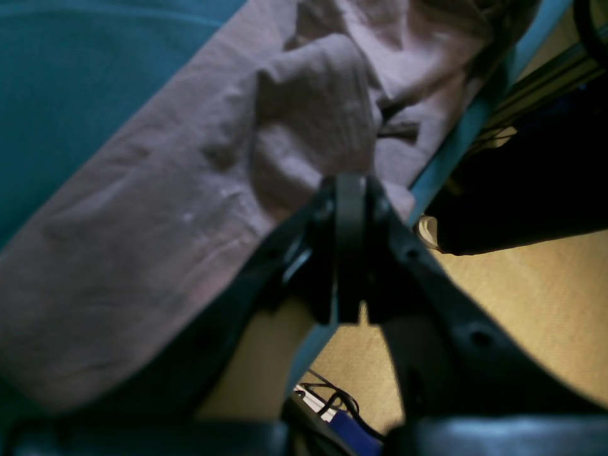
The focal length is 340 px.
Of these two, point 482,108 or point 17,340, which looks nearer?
point 17,340

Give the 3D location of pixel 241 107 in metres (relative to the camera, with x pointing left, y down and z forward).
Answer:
(0.033, -0.066, 0.195)

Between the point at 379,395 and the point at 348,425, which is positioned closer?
the point at 348,425

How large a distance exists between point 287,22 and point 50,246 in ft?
0.622

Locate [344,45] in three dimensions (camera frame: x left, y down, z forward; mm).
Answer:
(-23, -102, 192)

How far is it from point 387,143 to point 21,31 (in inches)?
8.64

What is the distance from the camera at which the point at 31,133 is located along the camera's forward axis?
0.659 ft

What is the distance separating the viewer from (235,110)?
0.196m

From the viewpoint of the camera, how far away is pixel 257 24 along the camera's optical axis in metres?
0.228

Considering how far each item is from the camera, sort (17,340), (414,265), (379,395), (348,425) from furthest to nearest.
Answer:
(379,395) > (348,425) > (17,340) > (414,265)

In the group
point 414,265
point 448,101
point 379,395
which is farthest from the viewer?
point 379,395

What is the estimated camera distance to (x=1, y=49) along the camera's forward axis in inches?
7.99

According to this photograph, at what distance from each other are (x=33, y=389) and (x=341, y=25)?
26.4 cm

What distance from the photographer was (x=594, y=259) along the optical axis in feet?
4.201

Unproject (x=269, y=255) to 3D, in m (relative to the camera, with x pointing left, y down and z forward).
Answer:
(0.008, 0.007, 0.086)

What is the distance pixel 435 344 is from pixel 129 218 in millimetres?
184

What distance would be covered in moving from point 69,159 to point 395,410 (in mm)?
1036

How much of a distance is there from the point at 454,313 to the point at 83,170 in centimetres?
19.9

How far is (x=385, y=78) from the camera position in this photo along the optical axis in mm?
227

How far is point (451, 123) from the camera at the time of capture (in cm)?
25.6

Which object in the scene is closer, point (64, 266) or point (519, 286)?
point (64, 266)

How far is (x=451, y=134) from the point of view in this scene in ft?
0.857

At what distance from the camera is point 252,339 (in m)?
0.069
